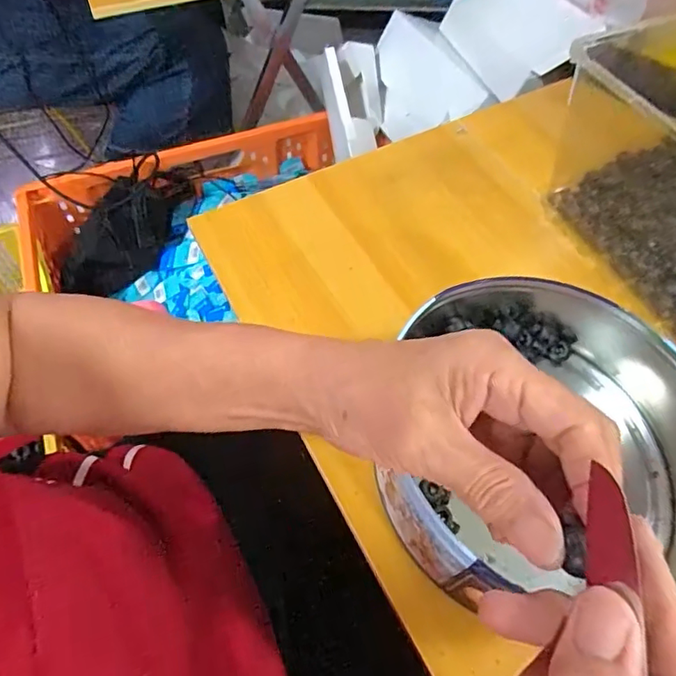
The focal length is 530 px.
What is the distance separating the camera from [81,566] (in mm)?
300

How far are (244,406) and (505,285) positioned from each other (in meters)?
0.189

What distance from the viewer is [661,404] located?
0.366 meters

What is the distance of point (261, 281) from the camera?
44.4cm

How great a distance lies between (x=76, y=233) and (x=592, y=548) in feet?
3.004

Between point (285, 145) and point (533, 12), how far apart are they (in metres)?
0.447

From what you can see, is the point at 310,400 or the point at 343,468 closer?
the point at 310,400

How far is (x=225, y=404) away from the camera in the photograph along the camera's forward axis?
10.83 inches

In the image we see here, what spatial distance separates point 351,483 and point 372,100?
696 mm

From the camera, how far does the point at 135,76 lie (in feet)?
2.755

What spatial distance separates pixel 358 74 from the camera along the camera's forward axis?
32.49 inches

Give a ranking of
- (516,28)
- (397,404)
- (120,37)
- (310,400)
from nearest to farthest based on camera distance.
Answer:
1. (397,404)
2. (310,400)
3. (516,28)
4. (120,37)

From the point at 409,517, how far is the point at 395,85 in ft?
2.401

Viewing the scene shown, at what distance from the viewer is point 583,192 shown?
1.528 ft

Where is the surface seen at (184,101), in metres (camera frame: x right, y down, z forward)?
(-0.279, -0.432, 0.904)

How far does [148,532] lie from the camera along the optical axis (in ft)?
1.163

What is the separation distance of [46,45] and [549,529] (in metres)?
0.943

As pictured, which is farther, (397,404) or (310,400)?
(310,400)

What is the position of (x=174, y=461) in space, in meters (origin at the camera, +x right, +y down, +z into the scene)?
(-0.136, 0.099, 0.452)

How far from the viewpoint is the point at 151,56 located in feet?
2.680

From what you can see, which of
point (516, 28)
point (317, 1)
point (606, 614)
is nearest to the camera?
point (606, 614)

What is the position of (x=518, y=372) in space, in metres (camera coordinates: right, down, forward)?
(0.068, 0.012, 0.202)
